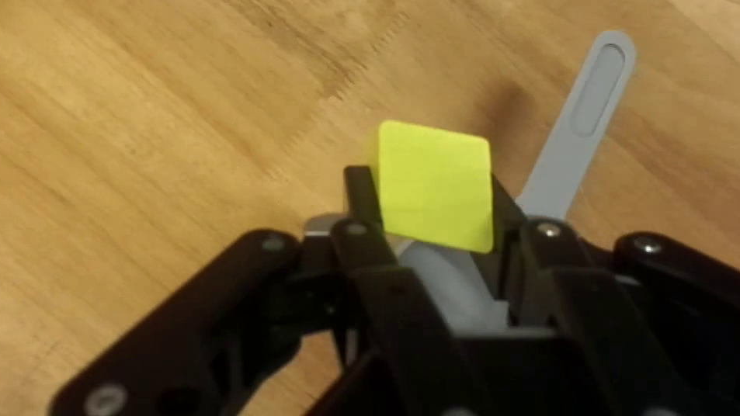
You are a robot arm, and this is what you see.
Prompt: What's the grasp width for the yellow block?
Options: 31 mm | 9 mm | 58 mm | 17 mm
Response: 31 mm

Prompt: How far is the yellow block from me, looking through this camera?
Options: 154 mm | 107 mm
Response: 154 mm

